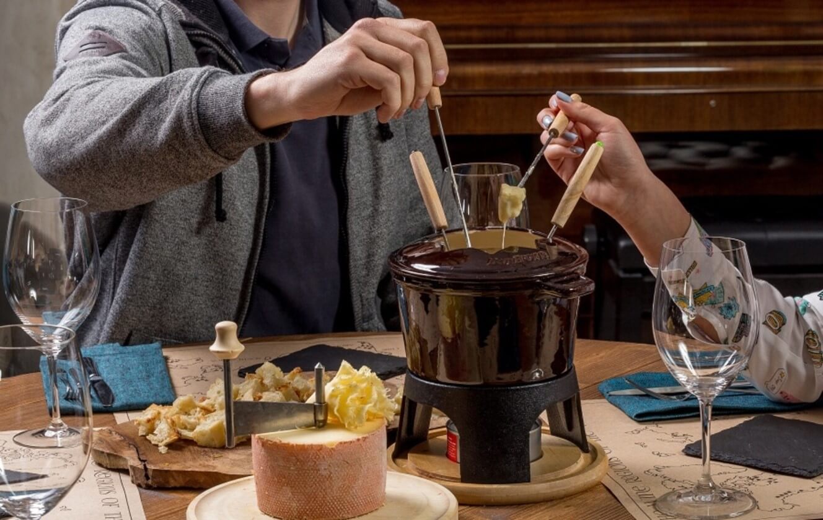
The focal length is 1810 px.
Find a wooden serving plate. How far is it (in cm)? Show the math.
Location: (541, 485)
Opposite edges: (388, 467), (604, 474)
Size in pixels = √((604 - 388)² + (474 - 467)²) = 216 px
Physical size ≈ 22.3 cm
Depth = focal length × physical size / size in pixels = 1810 × 22.3 / 216 = 186.9 cm
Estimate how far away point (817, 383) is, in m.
2.10
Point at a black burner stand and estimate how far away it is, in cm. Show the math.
Location: (491, 422)
Opposite edges: (399, 424), (582, 422)
Size in pixels = √((582 - 399)² + (424 - 422)²) = 183 px
Physical size ≈ 18.6 cm
Depth = focal length × physical size / size in pixels = 1810 × 18.6 / 183 = 184.0 cm
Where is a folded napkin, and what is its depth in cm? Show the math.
Location: (683, 406)
Opposite edges: (597, 388), (812, 405)
Size in pixels = √((812 - 597)² + (405 - 388)²) = 216 px
Physical size ≈ 24.9 cm
Depth = focal length × physical size / size in pixels = 1810 × 24.9 / 216 = 208.7 cm
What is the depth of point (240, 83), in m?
2.20
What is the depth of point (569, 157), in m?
2.29
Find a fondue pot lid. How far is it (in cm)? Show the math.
Location: (494, 263)
Opposite edges: (389, 258), (585, 264)
Size in pixels = √((585 - 389)² + (264 - 258)²) = 196 px
Physical size ≈ 19.8 cm
Depth = focal length × physical size / size in pixels = 1810 × 19.8 / 196 = 182.8 cm
